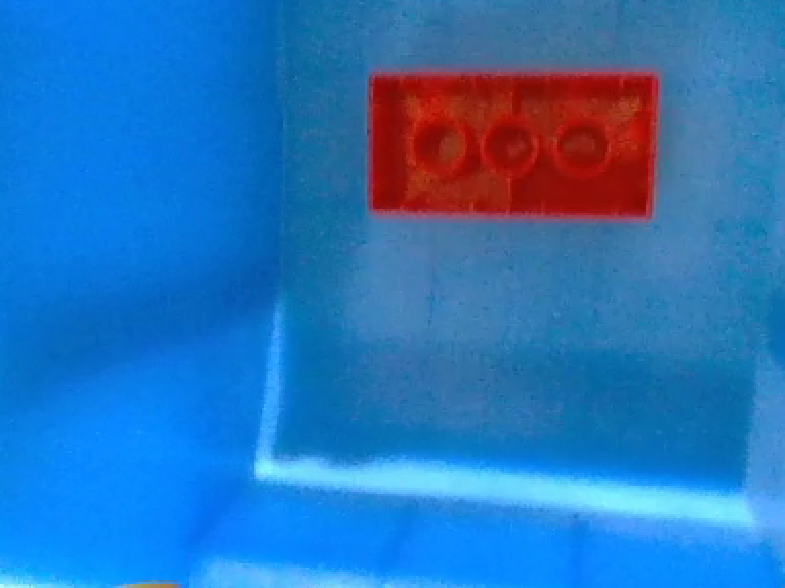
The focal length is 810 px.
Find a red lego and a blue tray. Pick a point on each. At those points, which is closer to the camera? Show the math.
Red lego: at (462, 142), depth: about 18.3 cm
Blue tray: at (138, 347), depth: about 15.4 cm
Depths: 15.4 < 18.3
Answer: blue tray
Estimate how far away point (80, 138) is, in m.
0.132
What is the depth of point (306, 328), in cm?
21.7
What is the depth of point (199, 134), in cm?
17.1
